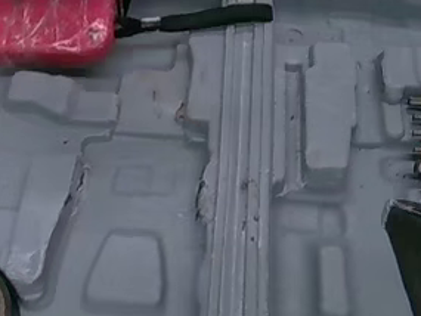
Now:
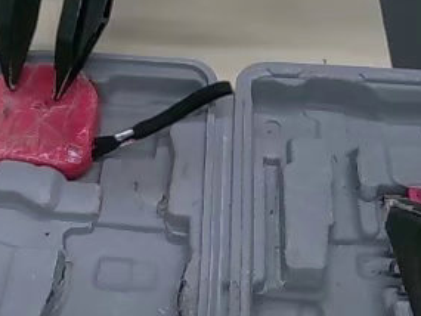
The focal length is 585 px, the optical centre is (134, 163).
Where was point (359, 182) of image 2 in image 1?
[384, 84]
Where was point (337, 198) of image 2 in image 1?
[361, 102]
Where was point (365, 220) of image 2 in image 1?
[390, 123]
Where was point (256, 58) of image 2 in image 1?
out of view
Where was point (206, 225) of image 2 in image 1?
[224, 130]
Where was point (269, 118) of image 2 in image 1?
[291, 26]
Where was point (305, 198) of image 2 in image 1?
[327, 101]
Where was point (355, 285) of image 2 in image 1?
[378, 187]
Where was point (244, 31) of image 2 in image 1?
out of view
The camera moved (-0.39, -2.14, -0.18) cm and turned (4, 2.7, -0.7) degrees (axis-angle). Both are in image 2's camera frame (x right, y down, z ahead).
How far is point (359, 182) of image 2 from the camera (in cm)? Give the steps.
Match in image 1: (384, 84)
Lens distortion: small
Corrected for the turn = (384, 84) rotated by (-4, -2.7, 0.7) degrees = (351, 129)
Shift in y = 129 - 182 = -53 px
Pixels from centre = 129 - 163 = -34 px
Depth = (focal length * move down - pixels from centre * move ahead) / shift = (585 * (-2.14) - (-34) * (-0.18)) / (-53) = (-1251.9 - 6.12) / (-53) = -1258.02 / (-53) = 23.7 cm
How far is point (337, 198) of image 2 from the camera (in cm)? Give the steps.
Match in image 1: (361, 102)
Lens distortion: small
Corrected for the turn = (361, 102) rotated by (-4, -2.7, 0.7) degrees = (329, 146)
Shift in y = 146 - 198 = -52 px
Pixels from centre = 146 - 163 = -17 px
Depth = (focal length * move down - pixels from centre * move ahead) / shift = (585 * (-2.14) - (-17) * (-0.18)) / (-52) = (-1251.9 - 3.06) / (-52) = -1254.96 / (-52) = 24.1 cm
